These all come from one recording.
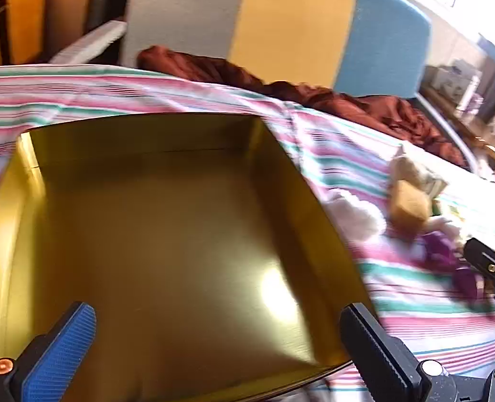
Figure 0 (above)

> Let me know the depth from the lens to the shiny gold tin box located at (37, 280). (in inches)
7.4 inches
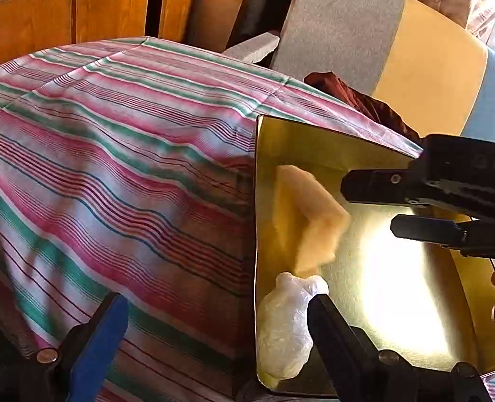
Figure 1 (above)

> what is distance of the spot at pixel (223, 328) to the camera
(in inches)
7.5 inches
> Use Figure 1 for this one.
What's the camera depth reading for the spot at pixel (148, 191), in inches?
10.4 inches
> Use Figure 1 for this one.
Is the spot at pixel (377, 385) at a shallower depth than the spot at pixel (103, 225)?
Yep
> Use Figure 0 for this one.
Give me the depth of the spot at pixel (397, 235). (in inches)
13.2 inches
